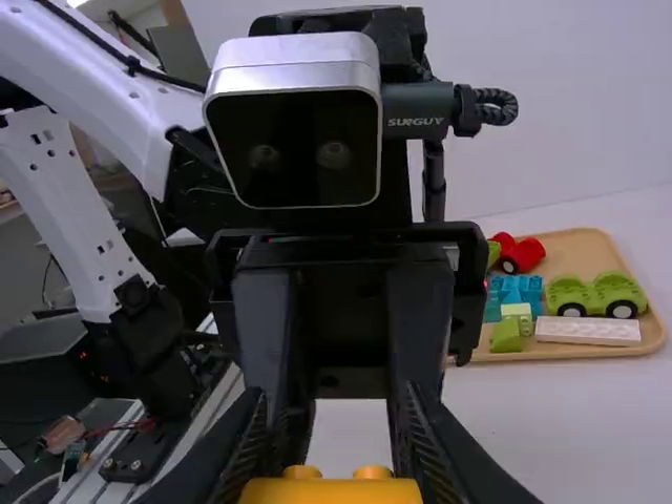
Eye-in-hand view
How far from the surface at x=323, y=56 is the surface at x=284, y=272, in millimetres? Number only. 64
From where this photo was taken, how far away is the surface at x=323, y=56, in millimetres? Number only. 93
Okay, the surface at x=97, y=311 versus the surface at x=288, y=261: which one's closer to the camera? surface at x=288, y=261
How far off is the surface at x=284, y=272 from whoever took this picture, in millimetres? Number only. 129
What distance is the surface at x=498, y=216 from the camera at, in millimetres? Number only. 757
